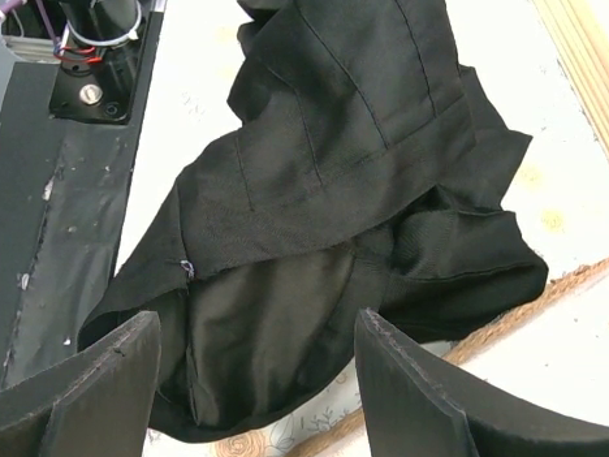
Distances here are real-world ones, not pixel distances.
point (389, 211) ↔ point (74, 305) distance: 25 centimeters
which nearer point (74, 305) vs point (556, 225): point (74, 305)
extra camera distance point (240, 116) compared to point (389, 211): 6 centimeters
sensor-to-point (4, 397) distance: 8 centimeters
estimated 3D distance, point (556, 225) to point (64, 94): 43 centimeters
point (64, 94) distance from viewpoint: 44 centimeters
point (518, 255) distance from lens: 38 centimeters
